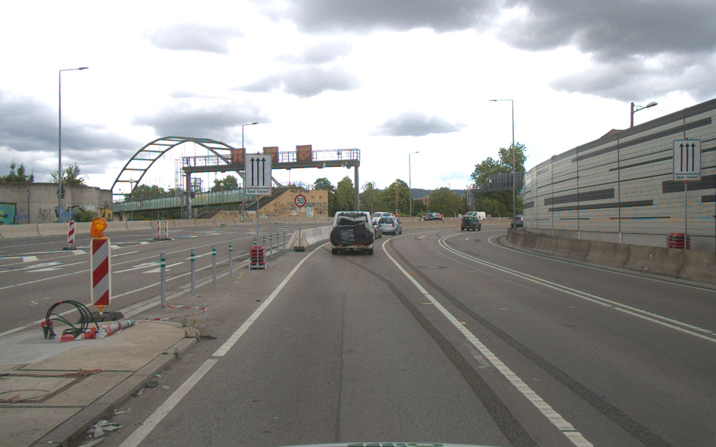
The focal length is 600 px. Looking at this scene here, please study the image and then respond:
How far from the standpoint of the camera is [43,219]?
4759cm

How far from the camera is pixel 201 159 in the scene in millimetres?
61748

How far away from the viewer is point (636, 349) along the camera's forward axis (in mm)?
7588

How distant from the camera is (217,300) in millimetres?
11951

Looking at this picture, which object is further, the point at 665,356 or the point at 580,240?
the point at 580,240

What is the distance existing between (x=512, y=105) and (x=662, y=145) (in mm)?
33820

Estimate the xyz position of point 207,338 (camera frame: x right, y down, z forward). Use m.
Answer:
(-2.05, 1.48, 7.88)

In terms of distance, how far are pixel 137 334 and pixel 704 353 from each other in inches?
281

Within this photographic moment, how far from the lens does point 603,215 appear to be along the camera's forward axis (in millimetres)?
27060

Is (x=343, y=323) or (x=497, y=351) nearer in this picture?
(x=497, y=351)

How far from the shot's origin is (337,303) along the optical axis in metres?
11.6

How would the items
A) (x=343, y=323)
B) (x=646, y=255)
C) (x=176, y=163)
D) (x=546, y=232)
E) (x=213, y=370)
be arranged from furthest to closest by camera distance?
(x=176, y=163), (x=546, y=232), (x=646, y=255), (x=343, y=323), (x=213, y=370)

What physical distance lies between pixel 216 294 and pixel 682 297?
1009 cm

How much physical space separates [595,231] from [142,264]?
19829 mm

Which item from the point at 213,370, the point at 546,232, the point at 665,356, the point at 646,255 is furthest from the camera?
the point at 546,232

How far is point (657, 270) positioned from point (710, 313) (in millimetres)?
8867

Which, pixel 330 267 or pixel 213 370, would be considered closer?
pixel 213 370

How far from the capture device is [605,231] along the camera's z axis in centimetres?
2678

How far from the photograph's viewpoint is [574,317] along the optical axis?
10217mm

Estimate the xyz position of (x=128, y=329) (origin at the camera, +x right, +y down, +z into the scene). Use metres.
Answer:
(-3.24, 1.45, 8.29)

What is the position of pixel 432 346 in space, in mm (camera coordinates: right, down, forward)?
(865, 1531, 7620)

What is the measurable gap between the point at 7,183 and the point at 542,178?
42.4 metres

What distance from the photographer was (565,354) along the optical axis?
7254mm
